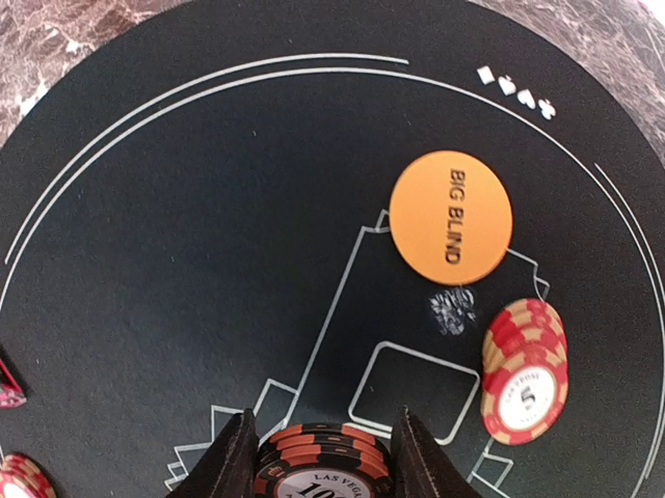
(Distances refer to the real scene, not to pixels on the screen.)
- How far would I have to move to get from the point at 50,349 to the point at 335,452 in a straight line?
- About 134 mm, straight-line.
- How far would I have to move to get from the point at 378,408 to the point at 190,143 in a straight line?
- About 124 mm, straight-line.
- How far would I have to move to get from the point at 458,231 to the point at 424,376 in a straight line?
- About 56 mm, straight-line.
- the depth at the point at 335,452?
- 72 mm.
